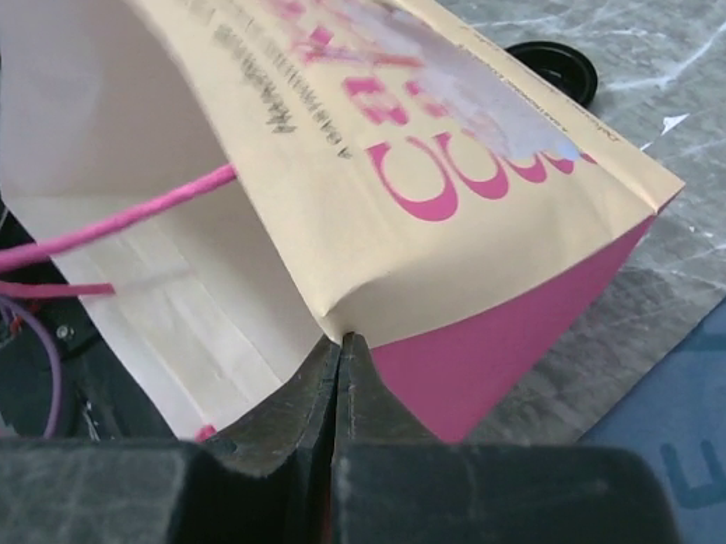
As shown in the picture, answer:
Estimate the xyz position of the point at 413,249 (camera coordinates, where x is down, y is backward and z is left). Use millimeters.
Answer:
(-6, -158, -14)

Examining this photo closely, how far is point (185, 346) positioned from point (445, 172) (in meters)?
0.149

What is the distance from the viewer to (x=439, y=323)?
0.164 m

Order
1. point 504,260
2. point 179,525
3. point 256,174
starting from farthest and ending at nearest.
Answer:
1. point 504,260
2. point 256,174
3. point 179,525

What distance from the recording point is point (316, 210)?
0.495 ft

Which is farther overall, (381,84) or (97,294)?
(97,294)

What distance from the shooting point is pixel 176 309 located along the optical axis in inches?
10.42

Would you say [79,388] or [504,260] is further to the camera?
[79,388]

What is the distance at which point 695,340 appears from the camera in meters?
0.343

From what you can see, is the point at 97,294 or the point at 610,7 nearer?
the point at 97,294

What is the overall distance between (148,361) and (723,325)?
0.339 metres

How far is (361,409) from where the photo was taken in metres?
0.091

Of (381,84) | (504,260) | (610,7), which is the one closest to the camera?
(504,260)

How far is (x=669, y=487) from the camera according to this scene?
31.8cm

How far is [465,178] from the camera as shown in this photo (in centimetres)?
19.3

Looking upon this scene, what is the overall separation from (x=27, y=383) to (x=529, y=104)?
0.428 metres

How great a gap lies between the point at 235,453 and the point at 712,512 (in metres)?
0.343

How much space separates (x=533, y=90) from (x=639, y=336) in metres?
0.185

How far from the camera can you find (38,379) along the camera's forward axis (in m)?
0.438

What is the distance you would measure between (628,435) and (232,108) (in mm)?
301

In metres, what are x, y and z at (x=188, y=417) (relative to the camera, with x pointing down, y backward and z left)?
(0.065, -0.245, 0.078)

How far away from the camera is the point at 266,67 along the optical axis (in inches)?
7.00

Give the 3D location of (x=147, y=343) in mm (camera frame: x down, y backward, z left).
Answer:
(34, -257, 101)
